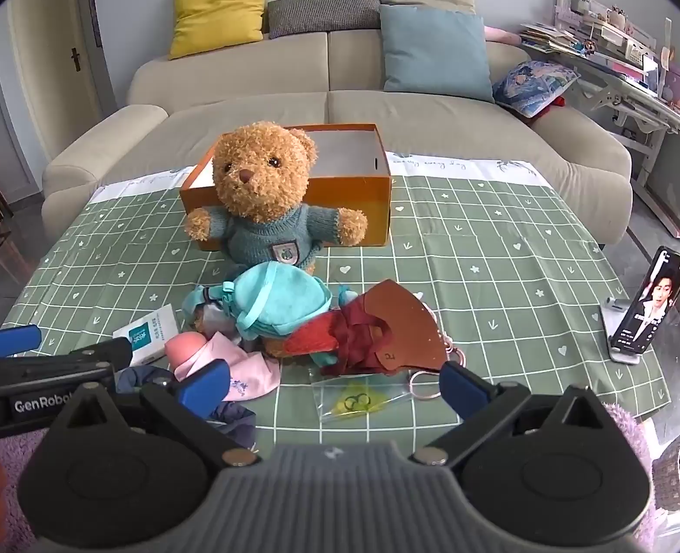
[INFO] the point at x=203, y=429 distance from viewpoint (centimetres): 6.3
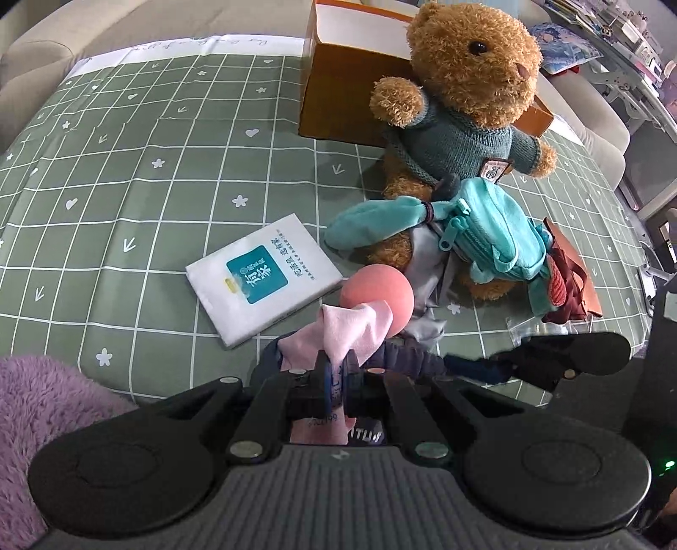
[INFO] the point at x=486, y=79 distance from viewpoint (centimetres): 17.2
